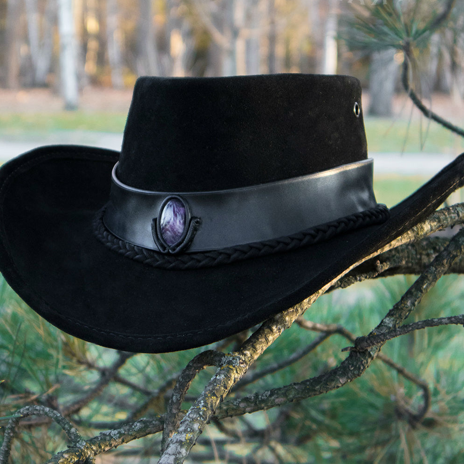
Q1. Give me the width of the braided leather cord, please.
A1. 0.4 in

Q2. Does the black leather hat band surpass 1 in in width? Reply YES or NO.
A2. YES

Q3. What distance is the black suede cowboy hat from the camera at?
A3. 22.8 in

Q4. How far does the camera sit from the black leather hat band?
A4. 22.7 in

